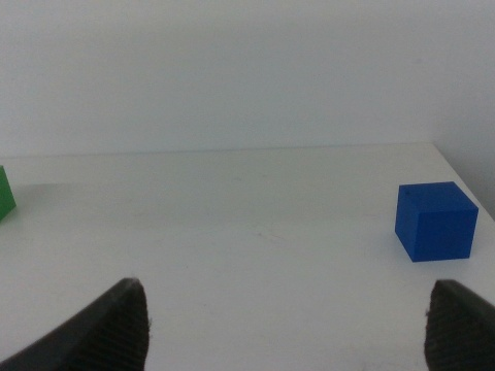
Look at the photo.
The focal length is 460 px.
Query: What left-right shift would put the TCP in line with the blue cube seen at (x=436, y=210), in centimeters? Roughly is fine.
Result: 13 cm right, roughly.
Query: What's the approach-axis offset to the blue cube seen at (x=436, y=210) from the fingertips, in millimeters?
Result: Roughly 250 mm ahead of the tips.
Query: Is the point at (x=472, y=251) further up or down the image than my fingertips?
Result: In the image, the point at (x=472, y=251) appears further up.
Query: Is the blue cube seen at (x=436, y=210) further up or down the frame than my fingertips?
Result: The blue cube seen at (x=436, y=210) is further up in the frame.
